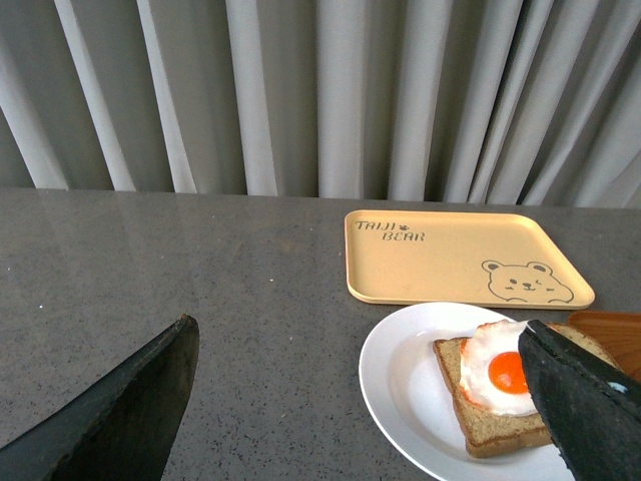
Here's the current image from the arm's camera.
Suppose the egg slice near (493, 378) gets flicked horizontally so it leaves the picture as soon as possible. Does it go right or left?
right
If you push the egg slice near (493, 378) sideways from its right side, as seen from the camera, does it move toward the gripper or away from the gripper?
toward the gripper
